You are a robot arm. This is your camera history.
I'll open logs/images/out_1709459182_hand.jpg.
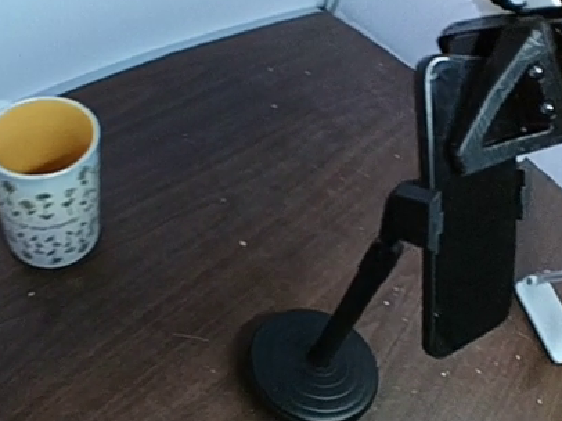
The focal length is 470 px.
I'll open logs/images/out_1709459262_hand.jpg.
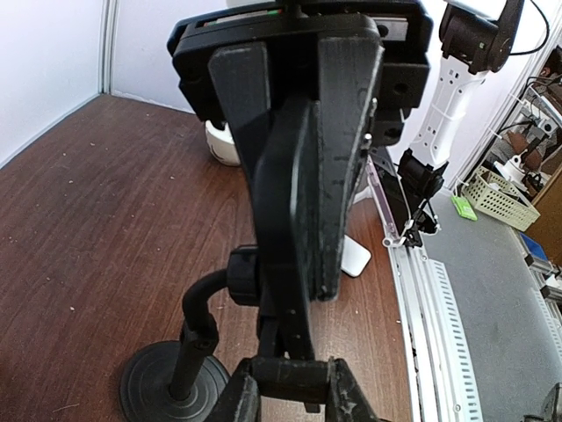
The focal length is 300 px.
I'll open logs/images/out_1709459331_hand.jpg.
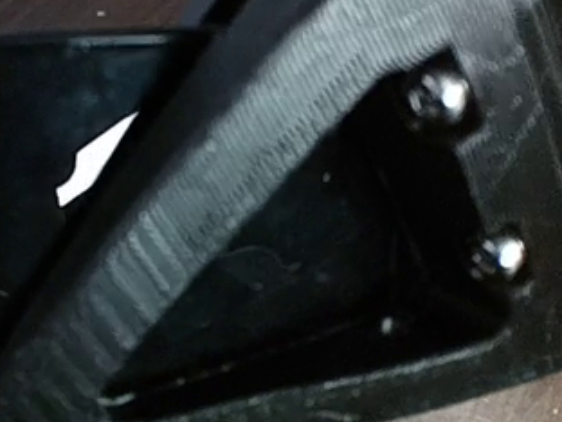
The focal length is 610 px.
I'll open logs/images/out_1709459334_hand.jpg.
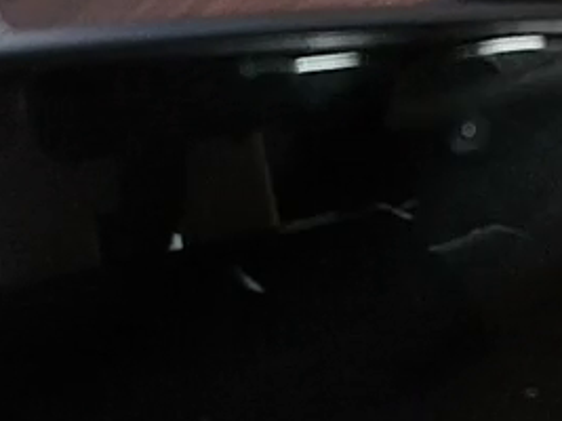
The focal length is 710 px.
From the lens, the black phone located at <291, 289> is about 53 millimetres away.
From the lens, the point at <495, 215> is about 52 millimetres away.
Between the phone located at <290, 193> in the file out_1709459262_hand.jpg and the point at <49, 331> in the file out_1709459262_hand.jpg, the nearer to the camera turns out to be the phone located at <290, 193> in the file out_1709459262_hand.jpg.
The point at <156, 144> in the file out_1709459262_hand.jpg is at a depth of 511 millimetres.
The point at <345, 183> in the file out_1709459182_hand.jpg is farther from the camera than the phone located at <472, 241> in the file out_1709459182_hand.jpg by 323 millimetres.
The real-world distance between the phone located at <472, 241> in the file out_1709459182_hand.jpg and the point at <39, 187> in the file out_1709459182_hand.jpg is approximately 267 millimetres.
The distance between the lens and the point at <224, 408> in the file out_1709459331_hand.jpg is 66 millimetres.
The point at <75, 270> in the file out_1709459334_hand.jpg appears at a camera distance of 49 millimetres.
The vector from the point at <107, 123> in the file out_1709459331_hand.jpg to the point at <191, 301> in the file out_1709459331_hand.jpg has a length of 22 millimetres.
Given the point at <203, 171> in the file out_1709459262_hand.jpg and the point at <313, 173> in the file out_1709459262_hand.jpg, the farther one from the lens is the point at <203, 171> in the file out_1709459262_hand.jpg.
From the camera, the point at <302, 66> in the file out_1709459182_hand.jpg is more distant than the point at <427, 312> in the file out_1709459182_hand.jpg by 466 millimetres.
